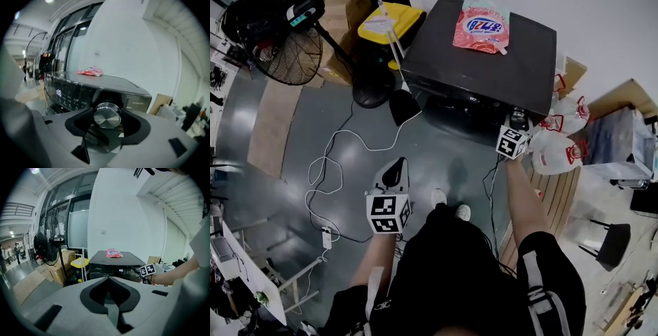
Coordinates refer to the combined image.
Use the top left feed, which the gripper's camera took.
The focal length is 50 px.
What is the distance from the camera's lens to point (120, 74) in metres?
0.81

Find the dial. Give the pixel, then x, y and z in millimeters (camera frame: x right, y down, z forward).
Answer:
(106, 114), at (2, 58, 87)

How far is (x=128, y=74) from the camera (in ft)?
2.55

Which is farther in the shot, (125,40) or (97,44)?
(97,44)

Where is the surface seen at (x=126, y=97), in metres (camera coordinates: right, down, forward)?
(0.045, 0.028, 0.102)

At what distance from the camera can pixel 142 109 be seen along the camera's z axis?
110 millimetres

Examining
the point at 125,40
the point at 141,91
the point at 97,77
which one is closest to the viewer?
the point at 141,91

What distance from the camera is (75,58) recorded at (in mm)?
1303

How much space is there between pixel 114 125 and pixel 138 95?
0.276ft

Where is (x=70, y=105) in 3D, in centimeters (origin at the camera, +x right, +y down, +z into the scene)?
(-10.9, 6.7, 12.8)

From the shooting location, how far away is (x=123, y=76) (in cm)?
80.3

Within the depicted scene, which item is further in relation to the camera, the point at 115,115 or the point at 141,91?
the point at 141,91

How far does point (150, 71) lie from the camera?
0.67 m

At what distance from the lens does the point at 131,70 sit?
2.475ft

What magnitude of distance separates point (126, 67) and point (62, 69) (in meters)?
0.96

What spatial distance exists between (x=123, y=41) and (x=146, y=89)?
37.49 inches

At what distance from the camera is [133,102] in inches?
3.99

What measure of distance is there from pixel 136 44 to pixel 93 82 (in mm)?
1014
